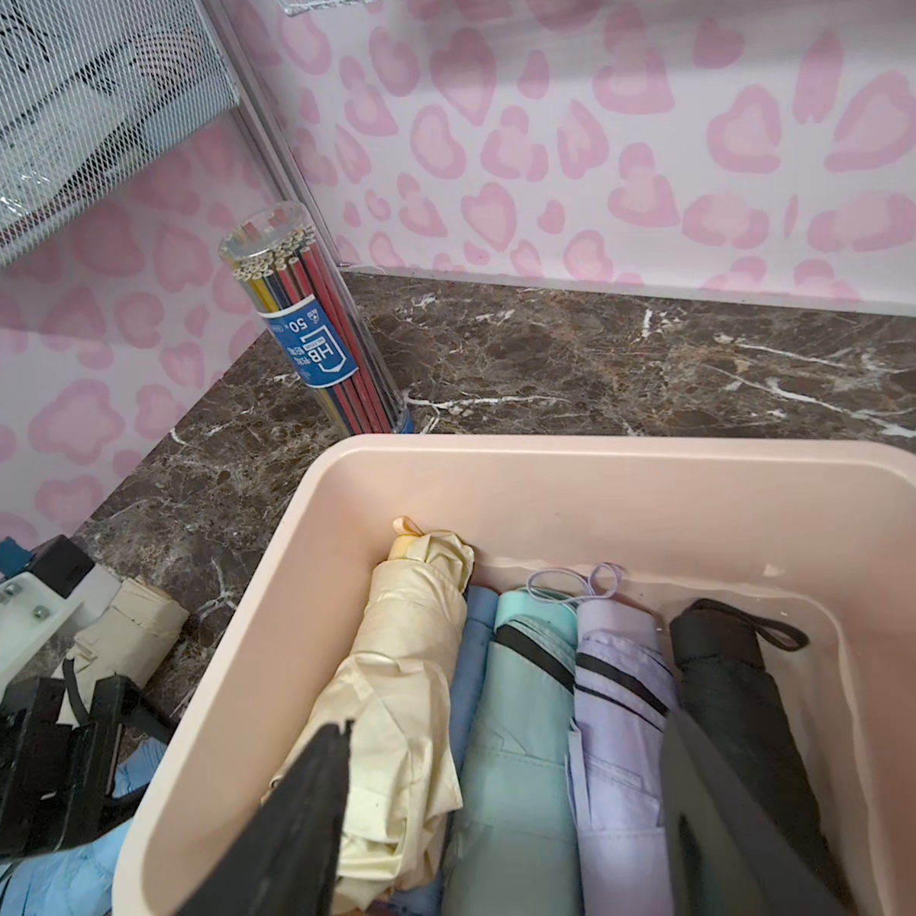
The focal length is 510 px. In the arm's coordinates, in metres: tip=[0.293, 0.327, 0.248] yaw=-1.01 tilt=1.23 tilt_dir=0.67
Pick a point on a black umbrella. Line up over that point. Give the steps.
Black umbrella: pixel (727, 688)
Going straight down, the gripper lands at: (601, 882)
Error right in the image ~ 0.074 m
Error up in the image ~ 0.072 m
Image right, in the arm's axes = (cos(yaw), sin(yaw)) = (cos(-1.01), sin(-1.01)) = (0.532, -0.847)
Image up, in the arm's axes = (-sin(yaw), cos(yaw)) = (0.847, 0.532)
Move = error right * image right + error up * image up = 0.074 * (0.532, -0.847) + 0.072 * (0.847, 0.532) = (0.100, -0.024) m
New position = tip + move = (0.293, 0.327) + (0.100, -0.024) = (0.393, 0.303) m
Distance to move = sqrt(0.100**2 + (-0.024)**2) = 0.103 m
Lined up already (within 0.02 m)? 0.103 >= 0.02, so no
